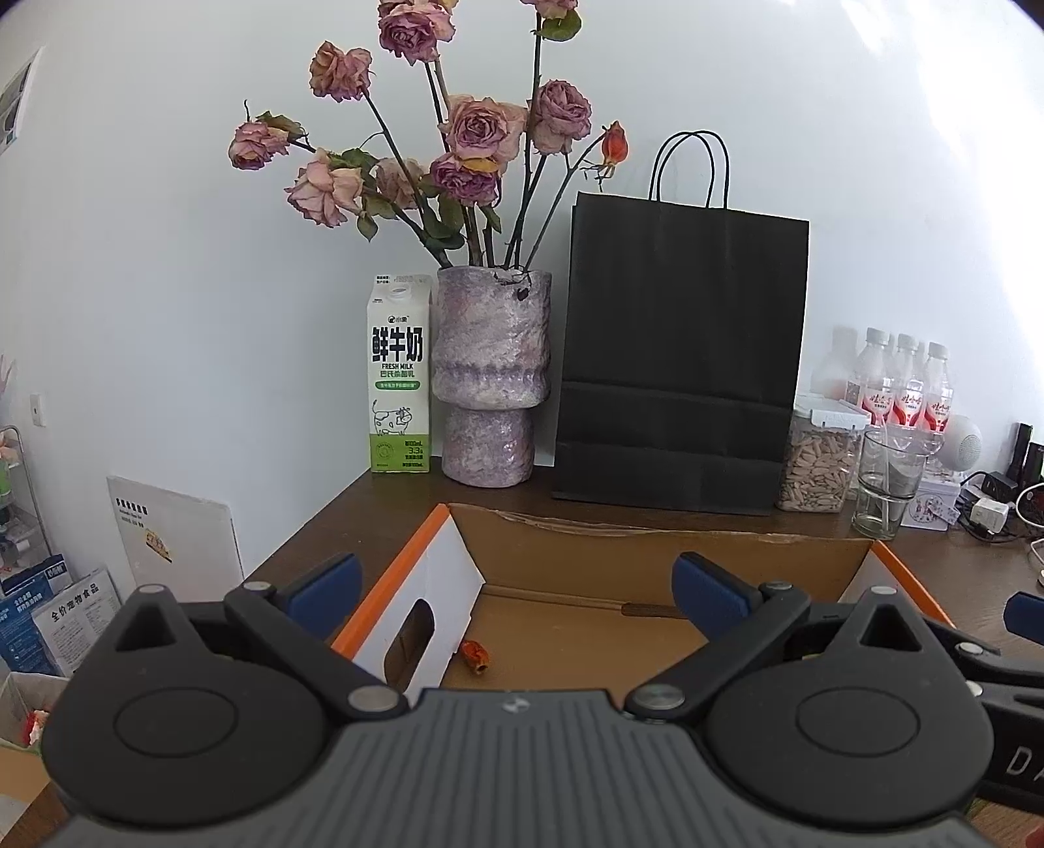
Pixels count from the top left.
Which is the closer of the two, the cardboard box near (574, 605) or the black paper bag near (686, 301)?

cardboard box

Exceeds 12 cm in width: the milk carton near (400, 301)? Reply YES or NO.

NO

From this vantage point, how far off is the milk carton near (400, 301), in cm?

52.2

